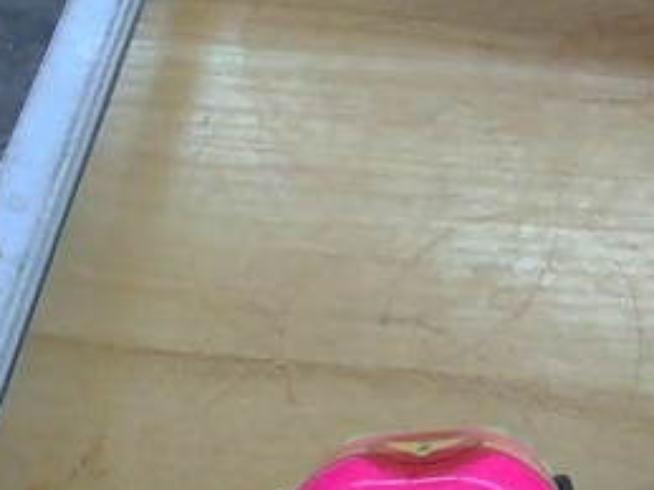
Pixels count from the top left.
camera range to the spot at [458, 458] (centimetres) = 7.7
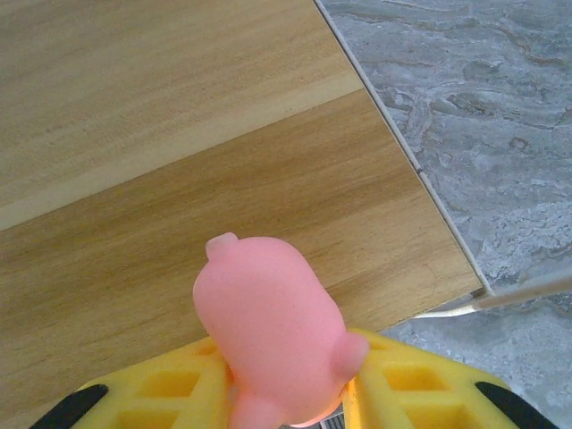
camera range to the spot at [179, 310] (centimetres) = 10.7
